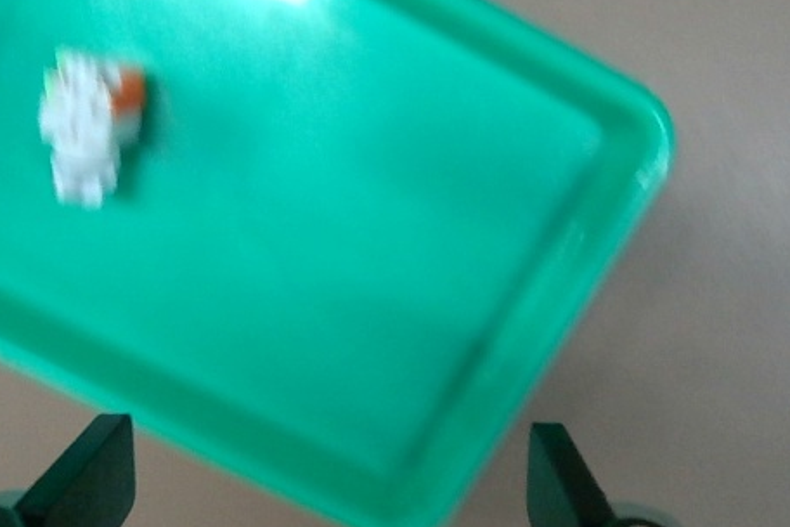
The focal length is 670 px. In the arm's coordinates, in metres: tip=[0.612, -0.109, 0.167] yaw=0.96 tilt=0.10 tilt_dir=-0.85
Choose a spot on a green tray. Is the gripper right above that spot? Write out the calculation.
Green tray: pixel (388, 252)
Going straight down, the gripper lands at: (361, 269)
Gap right in the picture ≈ 0.013 m
Gap up in the picture ≈ 0.008 m
Picture right, in the arm's axes = (cos(yaw), sin(yaw)) = (cos(0.96), sin(0.96)) = (0.574, 0.819)
Picture up, in the arm's axes = (-sin(yaw), cos(yaw)) = (-0.819, 0.574)
Move = gap right × picture right + gap up × picture up = 0.013 × (0.574, 0.819) + 0.008 × (-0.819, 0.574) = (0.001, 0.015) m
Goal = tip + move = (0.612, -0.109) + (0.001, 0.015) = (0.613, -0.094) m
Length of the move = √(0.001² + 0.015²) = 0.015 m
Lined up (within 0.02 m)? 0.015 < 0.02, so yes
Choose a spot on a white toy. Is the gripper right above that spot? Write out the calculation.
White toy: pixel (89, 132)
Going straight down, the gripper lands at: (361, 269)
Gap right in the picture ≈ -0.112 m
Gap up in the picture ≈ 0.071 m
Picture right, in the arm's axes = (cos(yaw), sin(yaw)) = (cos(0.96), sin(0.96)) = (0.574, 0.819)
Picture up, in the arm's axes = (-sin(yaw), cos(yaw)) = (-0.819, 0.574)
Move = gap right × picture right + gap up × picture up = -0.112 × (0.574, 0.819) + 0.071 × (-0.819, 0.574) = (-0.122, -0.051) m
Goal = tip + move = (0.612, -0.109) + (-0.122, -0.051) = (0.490, -0.160) m
Length of the move = √((-0.122)² + (-0.051)²) = 0.132 m
Lined up (within 0.02 m)? 0.132 ≥ 0.02, so no
